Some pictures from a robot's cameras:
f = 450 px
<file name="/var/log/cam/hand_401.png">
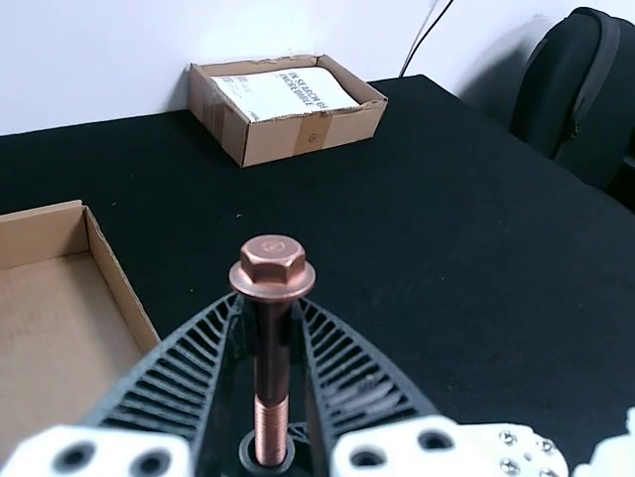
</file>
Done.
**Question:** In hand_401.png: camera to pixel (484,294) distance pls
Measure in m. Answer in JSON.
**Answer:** {"estimate_m": 0.407}

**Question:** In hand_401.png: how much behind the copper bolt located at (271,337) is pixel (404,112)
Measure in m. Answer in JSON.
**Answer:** {"estimate_m": 0.541}

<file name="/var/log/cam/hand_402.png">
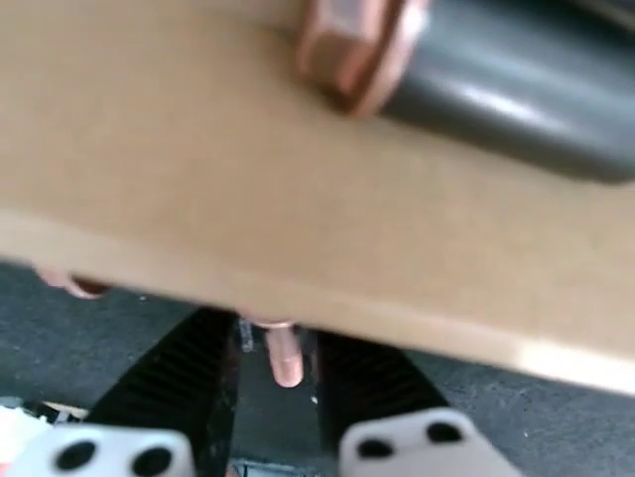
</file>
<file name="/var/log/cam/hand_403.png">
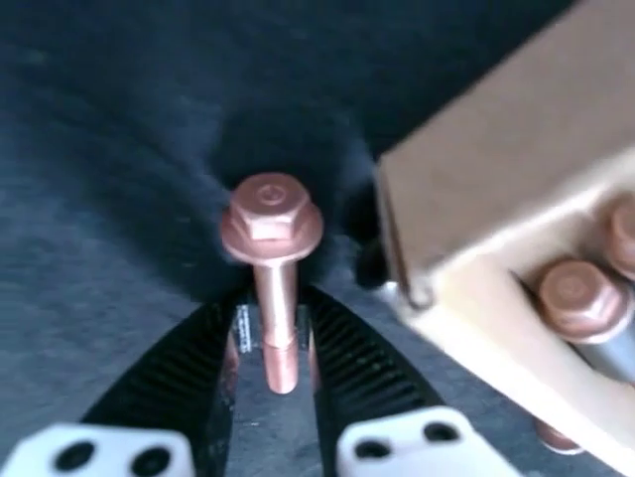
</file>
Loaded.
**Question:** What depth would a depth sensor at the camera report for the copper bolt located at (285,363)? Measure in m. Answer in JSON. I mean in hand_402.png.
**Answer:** {"estimate_m": 0.114}

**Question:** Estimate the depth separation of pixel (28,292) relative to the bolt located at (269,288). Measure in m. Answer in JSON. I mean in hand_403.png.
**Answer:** {"estimate_m": 0.022}

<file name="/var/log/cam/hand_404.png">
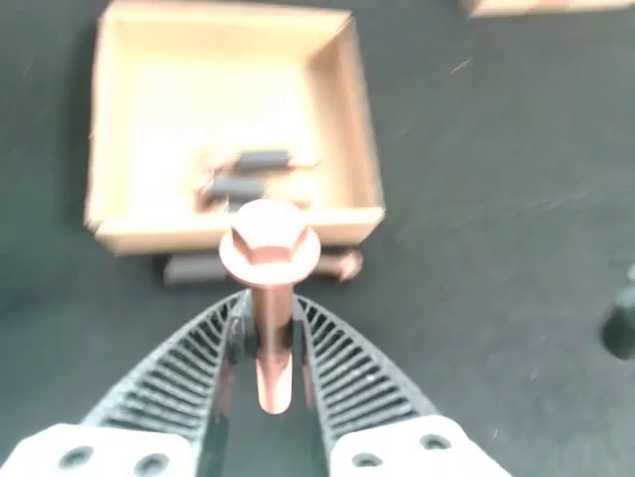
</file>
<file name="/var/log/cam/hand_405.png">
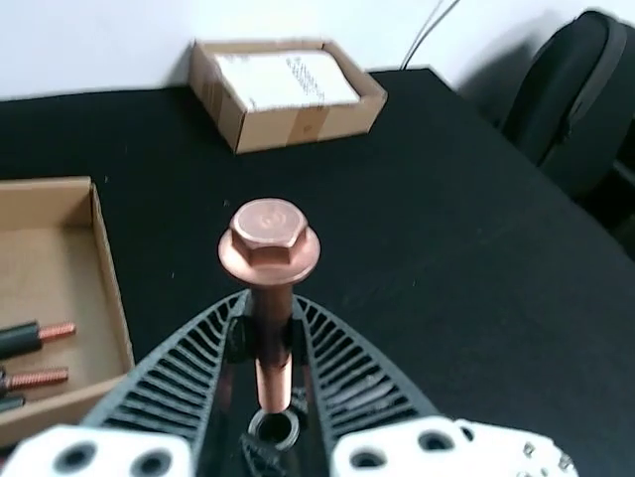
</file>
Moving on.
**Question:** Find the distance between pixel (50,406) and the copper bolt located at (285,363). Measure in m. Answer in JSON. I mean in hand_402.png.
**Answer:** {"estimate_m": 0.165}

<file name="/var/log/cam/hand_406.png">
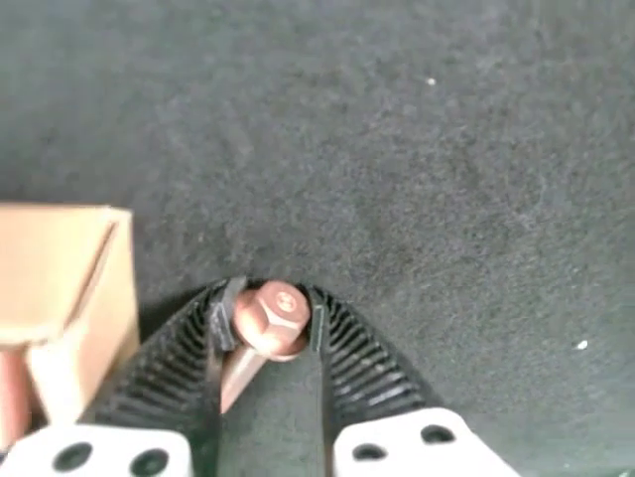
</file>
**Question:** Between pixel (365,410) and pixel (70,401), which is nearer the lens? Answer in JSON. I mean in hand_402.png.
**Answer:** {"estimate": "pixel (365,410)"}

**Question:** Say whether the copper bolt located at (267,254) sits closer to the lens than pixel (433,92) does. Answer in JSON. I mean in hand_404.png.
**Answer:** {"estimate": true}

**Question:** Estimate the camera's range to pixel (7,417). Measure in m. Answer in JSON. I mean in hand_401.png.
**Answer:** {"estimate_m": 0.248}

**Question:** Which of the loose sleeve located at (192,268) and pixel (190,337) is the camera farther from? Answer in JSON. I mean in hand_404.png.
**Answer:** {"estimate": "loose sleeve located at (192,268)"}

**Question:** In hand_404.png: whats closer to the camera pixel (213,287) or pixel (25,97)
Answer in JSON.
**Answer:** {"estimate": "pixel (213,287)"}

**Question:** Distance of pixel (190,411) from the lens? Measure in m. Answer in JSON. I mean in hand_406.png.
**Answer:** {"estimate_m": 0.083}

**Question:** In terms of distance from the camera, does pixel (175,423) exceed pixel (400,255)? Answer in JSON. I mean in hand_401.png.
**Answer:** {"estimate": false}

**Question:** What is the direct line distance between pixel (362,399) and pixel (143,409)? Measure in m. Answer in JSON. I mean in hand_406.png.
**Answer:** {"estimate_m": 0.040}

